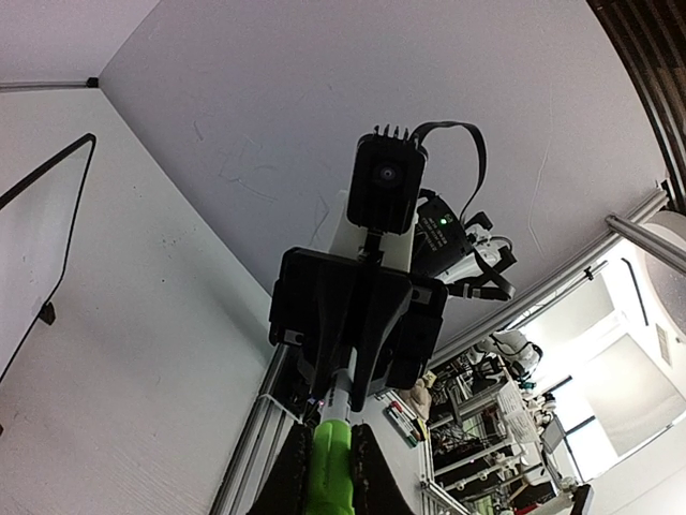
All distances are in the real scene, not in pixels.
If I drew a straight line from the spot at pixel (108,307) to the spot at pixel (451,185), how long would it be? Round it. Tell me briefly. 65 centimetres or so.
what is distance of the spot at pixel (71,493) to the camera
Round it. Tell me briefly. Roughly 24 centimetres.
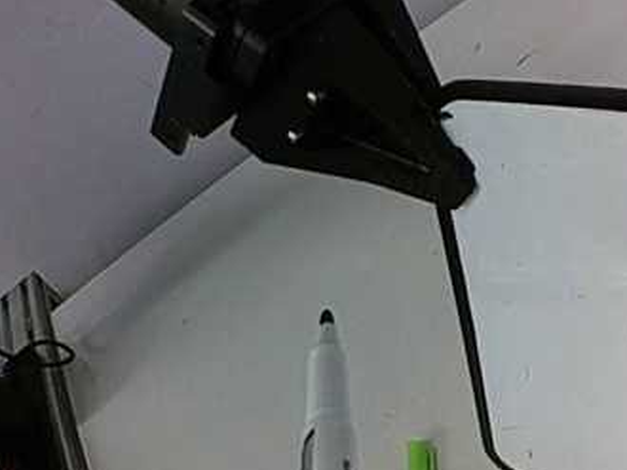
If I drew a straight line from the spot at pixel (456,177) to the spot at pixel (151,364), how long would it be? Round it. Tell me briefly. 38 centimetres or so.
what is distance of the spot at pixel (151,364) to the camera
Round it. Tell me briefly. Roughly 53 centimetres.
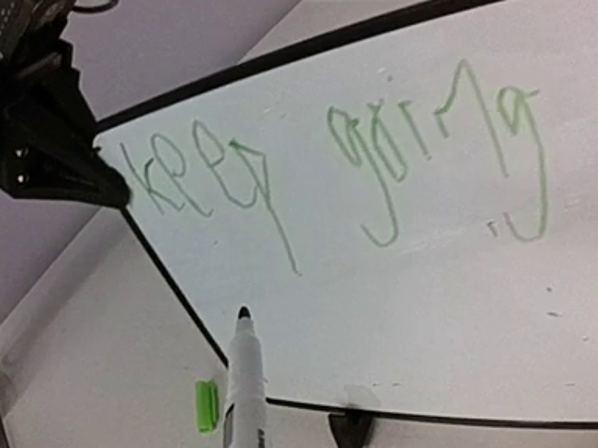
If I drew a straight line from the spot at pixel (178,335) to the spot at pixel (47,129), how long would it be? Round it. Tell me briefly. 25 centimetres or so.
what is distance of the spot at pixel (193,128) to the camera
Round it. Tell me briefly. Roughly 22 centimetres.
